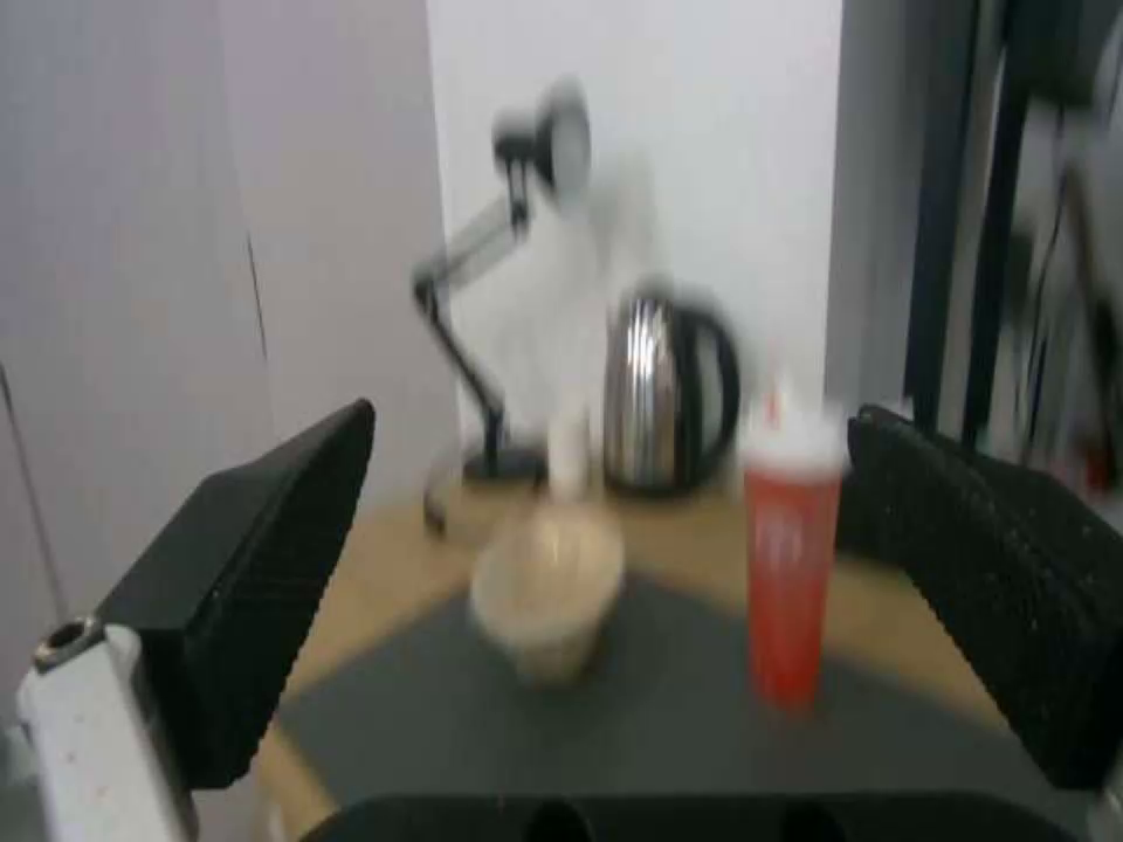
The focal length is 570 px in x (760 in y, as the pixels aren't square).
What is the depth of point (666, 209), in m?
0.892
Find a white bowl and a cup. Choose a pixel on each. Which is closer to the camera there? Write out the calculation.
White bowl: pixel (548, 580), depth ~ 63.0 cm
Cup: pixel (793, 448), depth ~ 44.0 cm
Depths: 44.0 < 63.0
Closer to the camera: cup
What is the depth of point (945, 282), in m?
0.770
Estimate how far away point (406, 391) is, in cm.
130.3
